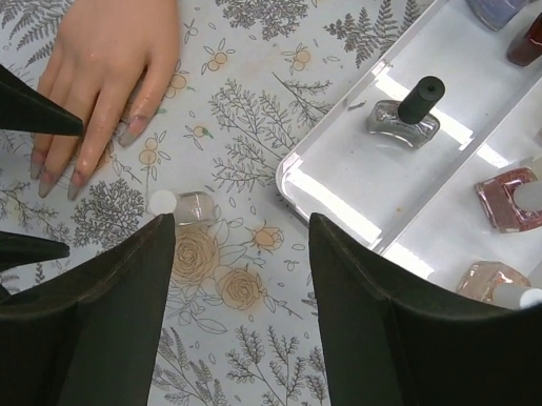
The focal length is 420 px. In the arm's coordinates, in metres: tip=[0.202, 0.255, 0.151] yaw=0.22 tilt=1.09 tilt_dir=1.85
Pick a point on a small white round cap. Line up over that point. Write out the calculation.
Small white round cap: at (163, 202)
Spot straight below the gripper: (267, 241)
Offset right in the image ≈ -0.050 m
Offset up in the image ≈ 0.017 m
Image right, in the arm's axes = (cos(yaw), sin(yaw)) = (cos(0.22), sin(0.22)) = (0.976, 0.218)
Image up, in the arm's axes = (-sin(yaw), cos(yaw)) = (-0.218, 0.976)
Move = offset right · image right + offset up · image up = -0.050 · (0.976, 0.218) + 0.017 · (-0.218, 0.976) = (-0.053, 0.006) m
Goal = tip + move = (0.202, 0.255) + (-0.053, 0.006) = (0.149, 0.261) m
Length of the move = √((-0.053)² + 0.006²) = 0.053 m
Already lined up (within 0.02 m)? 0.053 ≥ 0.02, so no
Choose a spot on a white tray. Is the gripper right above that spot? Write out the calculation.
White tray: at (406, 202)
Spot straight below the gripper: (267, 241)
Offset right in the image ≈ 0.093 m
Offset up in the image ≈ 0.024 m
Image right, in the arm's axes = (cos(yaw), sin(yaw)) = (cos(0.22), sin(0.22)) = (0.976, 0.218)
Image up, in the arm's axes = (-sin(yaw), cos(yaw)) = (-0.218, 0.976)
Move = offset right · image right + offset up · image up = 0.093 · (0.976, 0.218) + 0.024 · (-0.218, 0.976) = (0.086, 0.044) m
Goal = tip + move = (0.202, 0.255) + (0.086, 0.044) = (0.288, 0.299) m
Length of the move = √(0.086² + 0.044²) = 0.097 m
Lined up (within 0.02 m)? 0.097 ≥ 0.02, so no
